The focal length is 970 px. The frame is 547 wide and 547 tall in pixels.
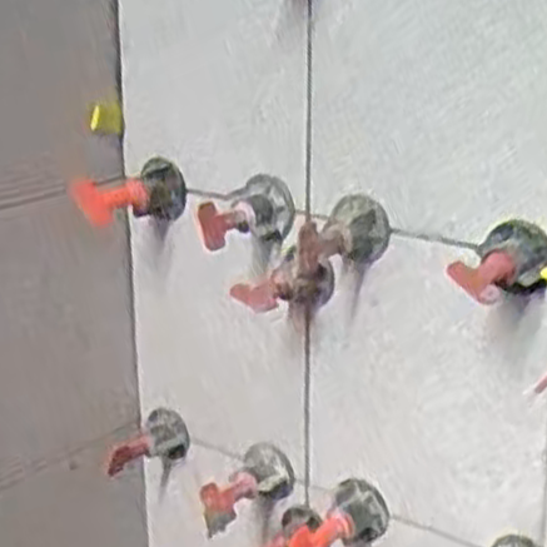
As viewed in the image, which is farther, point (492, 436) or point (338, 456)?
point (338, 456)

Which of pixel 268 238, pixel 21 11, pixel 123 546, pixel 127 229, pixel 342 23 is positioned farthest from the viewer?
pixel 123 546

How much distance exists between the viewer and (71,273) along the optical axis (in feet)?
1.746

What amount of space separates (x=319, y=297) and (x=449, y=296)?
0.074 meters

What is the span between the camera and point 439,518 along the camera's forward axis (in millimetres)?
476

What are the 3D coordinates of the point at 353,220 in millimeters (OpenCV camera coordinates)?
(37, -24, 453)

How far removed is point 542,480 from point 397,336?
3.77 inches

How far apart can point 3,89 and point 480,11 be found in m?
0.246

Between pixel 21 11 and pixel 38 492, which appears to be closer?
pixel 21 11

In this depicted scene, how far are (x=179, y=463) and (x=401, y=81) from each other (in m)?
0.282

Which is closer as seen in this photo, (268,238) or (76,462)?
(268,238)

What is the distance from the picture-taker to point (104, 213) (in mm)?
533

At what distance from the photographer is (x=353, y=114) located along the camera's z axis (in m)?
0.453

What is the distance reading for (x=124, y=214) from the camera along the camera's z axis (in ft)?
1.779

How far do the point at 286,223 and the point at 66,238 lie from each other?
0.119m

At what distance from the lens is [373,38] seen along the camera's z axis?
432 millimetres

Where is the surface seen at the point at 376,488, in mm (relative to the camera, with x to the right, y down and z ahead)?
(53, 111, 498)

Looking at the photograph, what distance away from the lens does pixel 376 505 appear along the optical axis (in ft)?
1.631

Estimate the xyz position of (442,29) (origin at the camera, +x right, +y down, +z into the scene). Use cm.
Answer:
(7.1, -10.3, 41.0)

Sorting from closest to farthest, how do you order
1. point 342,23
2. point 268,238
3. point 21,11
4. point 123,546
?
point 21,11 → point 342,23 → point 268,238 → point 123,546

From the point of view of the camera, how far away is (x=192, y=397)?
56.8cm

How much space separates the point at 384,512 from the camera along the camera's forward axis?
0.496 m

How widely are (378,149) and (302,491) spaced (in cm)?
19.9
